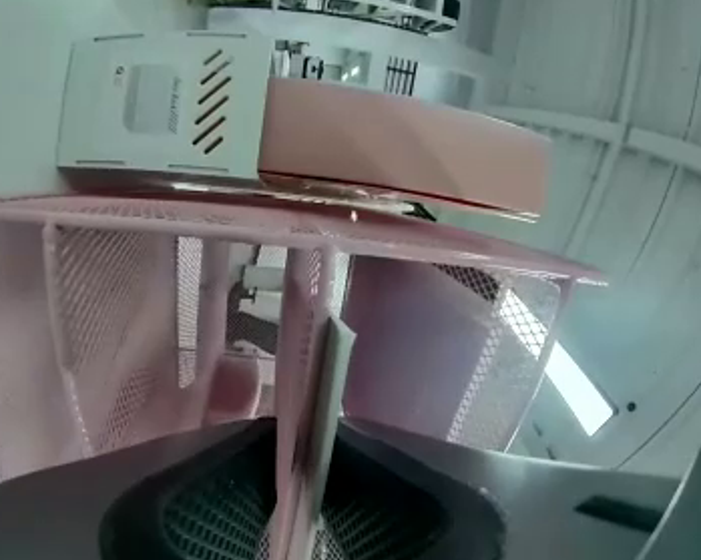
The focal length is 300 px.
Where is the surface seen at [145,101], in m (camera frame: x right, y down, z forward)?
(-0.110, -0.101, 0.128)

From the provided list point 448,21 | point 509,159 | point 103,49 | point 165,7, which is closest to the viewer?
point 103,49

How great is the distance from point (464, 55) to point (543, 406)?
3.12 m

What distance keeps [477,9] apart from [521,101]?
1.12 metres

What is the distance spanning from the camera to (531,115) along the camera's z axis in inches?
87.20

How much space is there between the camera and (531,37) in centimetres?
223.8

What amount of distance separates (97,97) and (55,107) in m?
0.03

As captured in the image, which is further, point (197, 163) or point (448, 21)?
point (448, 21)

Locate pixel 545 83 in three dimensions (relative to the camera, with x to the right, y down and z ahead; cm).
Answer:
(175.1, -165.2, 218.9)

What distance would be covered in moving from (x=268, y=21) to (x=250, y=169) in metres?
2.97

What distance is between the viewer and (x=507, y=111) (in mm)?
2499

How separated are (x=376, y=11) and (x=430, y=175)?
2.83 m

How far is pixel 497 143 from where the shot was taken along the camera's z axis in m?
0.19

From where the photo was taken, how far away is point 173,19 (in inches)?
54.39

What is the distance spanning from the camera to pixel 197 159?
0.471ft

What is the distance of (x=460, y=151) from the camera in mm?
184

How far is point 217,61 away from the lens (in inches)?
5.22

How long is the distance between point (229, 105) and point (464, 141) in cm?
14.4

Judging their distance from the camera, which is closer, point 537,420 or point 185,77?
point 185,77

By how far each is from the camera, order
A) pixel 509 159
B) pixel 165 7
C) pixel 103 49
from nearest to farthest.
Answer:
pixel 103 49 < pixel 509 159 < pixel 165 7

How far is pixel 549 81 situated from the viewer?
7.037ft

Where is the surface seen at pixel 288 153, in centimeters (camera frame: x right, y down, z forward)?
(-3.4, -7.3, 16.3)

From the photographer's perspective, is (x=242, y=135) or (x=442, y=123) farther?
(x=442, y=123)
